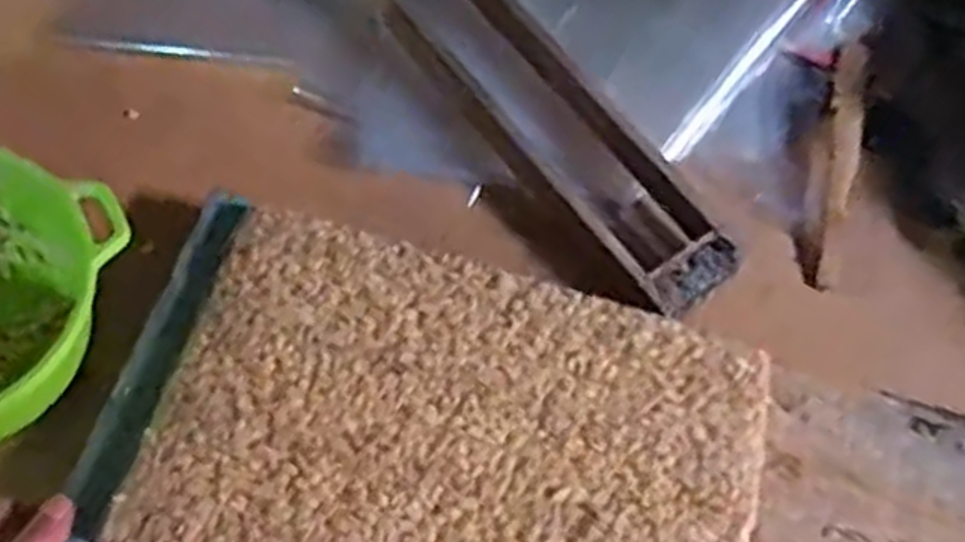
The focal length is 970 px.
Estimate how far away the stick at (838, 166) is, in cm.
78.7
